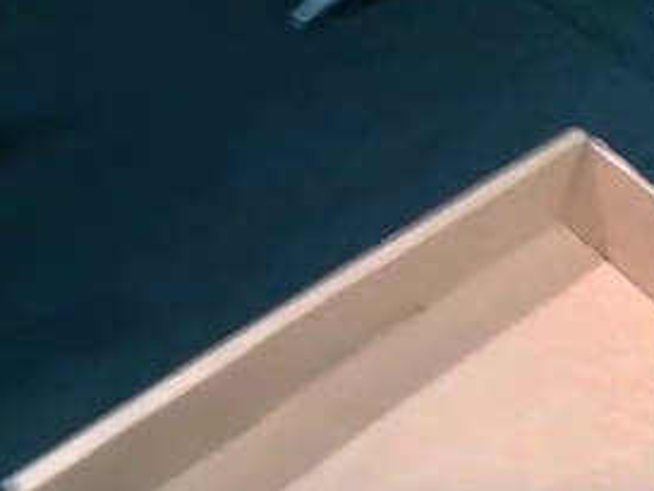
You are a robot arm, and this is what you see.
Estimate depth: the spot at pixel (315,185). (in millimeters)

332 millimeters

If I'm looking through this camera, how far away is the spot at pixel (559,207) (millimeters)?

320 millimeters

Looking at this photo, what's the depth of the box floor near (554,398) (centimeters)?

28.5 centimeters

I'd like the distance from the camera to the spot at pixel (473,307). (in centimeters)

30.3 centimeters

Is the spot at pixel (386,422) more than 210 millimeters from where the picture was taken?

yes

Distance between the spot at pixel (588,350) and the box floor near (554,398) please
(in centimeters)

2.2 centimeters

